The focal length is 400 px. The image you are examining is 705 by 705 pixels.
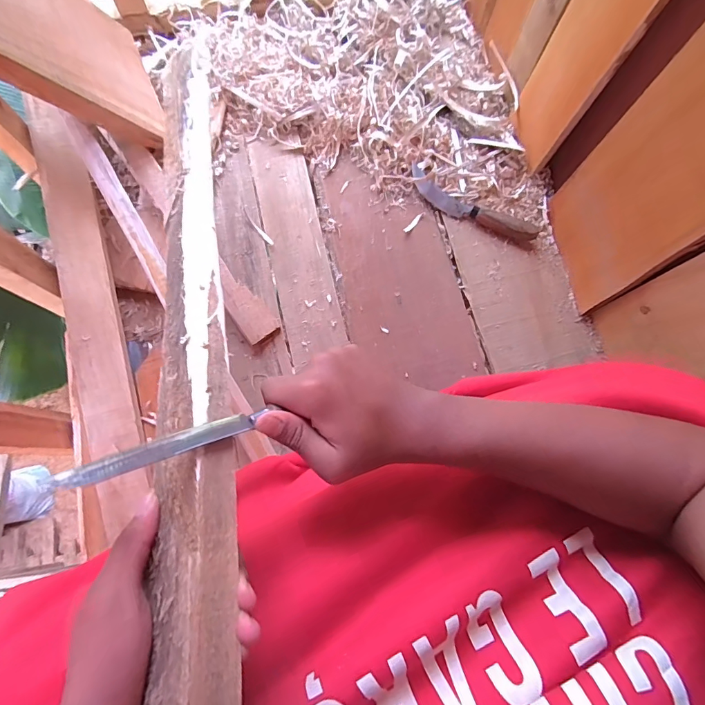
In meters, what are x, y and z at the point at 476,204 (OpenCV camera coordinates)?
(0.187, -0.224, 0.610)

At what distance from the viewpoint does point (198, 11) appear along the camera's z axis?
2.124 feet

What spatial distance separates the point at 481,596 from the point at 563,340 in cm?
38.8

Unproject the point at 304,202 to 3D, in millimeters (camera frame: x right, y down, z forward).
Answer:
(-72, -226, 611)

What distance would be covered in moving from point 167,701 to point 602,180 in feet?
2.00

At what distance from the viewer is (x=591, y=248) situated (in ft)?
1.73

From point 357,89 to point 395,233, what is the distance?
9.52 inches

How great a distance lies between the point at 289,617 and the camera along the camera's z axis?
0.957ft

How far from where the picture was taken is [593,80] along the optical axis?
47.0cm

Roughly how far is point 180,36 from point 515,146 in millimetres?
568

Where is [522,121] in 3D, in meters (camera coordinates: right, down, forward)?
(0.257, -0.349, 0.611)

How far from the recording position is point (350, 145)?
2.063 ft

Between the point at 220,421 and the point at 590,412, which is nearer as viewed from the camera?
the point at 220,421

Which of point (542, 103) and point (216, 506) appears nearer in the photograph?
point (216, 506)

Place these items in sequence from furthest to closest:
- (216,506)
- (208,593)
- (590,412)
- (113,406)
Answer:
(113,406) → (590,412) → (216,506) → (208,593)

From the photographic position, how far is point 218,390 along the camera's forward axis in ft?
0.90

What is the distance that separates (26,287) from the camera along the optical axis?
19.40 inches

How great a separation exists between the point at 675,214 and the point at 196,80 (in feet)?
1.70

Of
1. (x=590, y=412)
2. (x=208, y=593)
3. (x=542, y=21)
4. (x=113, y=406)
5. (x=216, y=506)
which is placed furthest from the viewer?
(x=542, y=21)

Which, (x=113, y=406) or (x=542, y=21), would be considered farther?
(x=542, y=21)

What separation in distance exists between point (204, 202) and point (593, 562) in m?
0.45

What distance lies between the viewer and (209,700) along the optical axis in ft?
0.64

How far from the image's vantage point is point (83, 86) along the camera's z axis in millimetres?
471
